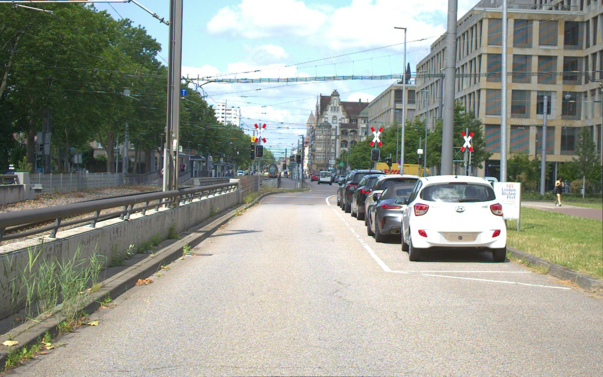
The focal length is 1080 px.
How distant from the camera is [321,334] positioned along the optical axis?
33.8 feet

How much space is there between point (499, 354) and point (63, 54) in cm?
6701

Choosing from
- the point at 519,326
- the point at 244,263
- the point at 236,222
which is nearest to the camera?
the point at 519,326

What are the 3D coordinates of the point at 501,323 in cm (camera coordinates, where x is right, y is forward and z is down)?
(211, 1124, 144)

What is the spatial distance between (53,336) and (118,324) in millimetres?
1567

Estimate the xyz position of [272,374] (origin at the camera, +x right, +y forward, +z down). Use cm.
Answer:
(-21, 831, 145)

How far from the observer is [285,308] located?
12.3 m

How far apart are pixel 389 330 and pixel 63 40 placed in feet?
214

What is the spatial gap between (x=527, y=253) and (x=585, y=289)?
4432 millimetres

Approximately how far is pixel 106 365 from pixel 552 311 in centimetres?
565

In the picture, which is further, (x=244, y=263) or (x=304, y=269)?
(x=244, y=263)

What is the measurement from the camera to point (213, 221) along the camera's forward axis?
97.6 ft

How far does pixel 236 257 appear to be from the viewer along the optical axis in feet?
65.5

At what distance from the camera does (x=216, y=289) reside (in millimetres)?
14240

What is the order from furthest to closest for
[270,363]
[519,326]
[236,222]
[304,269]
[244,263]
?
[236,222] → [244,263] → [304,269] → [519,326] → [270,363]

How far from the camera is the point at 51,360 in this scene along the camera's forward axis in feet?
28.7

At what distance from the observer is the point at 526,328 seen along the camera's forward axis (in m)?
10.9

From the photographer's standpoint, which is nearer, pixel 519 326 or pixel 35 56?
pixel 519 326

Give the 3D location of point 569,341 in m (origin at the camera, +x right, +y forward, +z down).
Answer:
(2.54, 10.10, 1.46)

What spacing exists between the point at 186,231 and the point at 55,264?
12.4 metres

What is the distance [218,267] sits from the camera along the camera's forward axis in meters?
17.7

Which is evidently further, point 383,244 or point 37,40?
point 37,40

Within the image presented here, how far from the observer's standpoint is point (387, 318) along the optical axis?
37.7 feet
